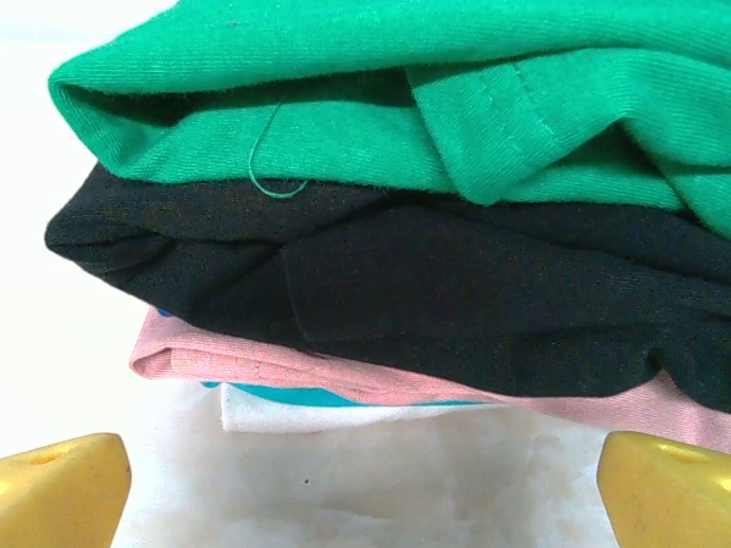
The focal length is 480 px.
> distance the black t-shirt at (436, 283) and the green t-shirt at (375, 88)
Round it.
4 cm.
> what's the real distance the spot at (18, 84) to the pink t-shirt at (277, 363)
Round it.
33 cm.
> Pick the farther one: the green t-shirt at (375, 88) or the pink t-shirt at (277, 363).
The pink t-shirt.
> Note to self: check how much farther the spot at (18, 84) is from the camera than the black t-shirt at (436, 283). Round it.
22 cm.
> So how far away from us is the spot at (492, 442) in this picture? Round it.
18 cm.
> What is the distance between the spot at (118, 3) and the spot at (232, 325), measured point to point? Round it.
38 cm.
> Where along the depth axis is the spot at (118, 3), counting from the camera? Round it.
38 cm.
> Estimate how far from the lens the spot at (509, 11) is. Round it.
8 cm.
